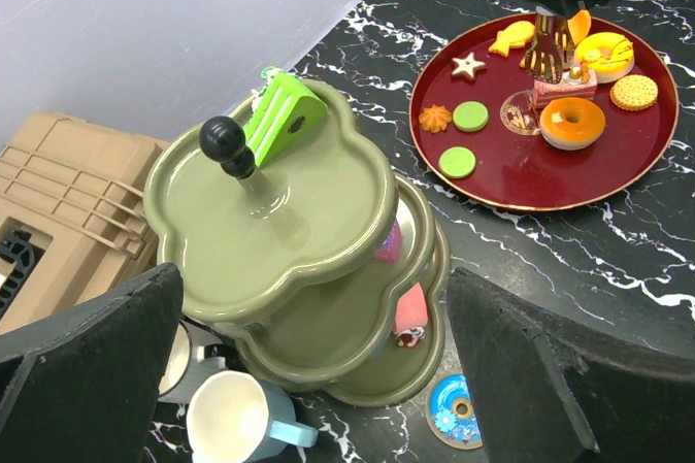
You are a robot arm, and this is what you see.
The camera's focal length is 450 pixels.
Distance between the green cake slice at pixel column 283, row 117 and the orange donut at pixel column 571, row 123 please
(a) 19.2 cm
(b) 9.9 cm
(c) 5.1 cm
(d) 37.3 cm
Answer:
d
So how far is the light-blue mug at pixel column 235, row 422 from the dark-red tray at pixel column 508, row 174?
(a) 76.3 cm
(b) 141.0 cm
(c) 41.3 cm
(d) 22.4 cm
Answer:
c
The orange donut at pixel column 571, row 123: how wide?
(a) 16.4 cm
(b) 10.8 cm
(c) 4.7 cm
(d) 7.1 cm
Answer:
d
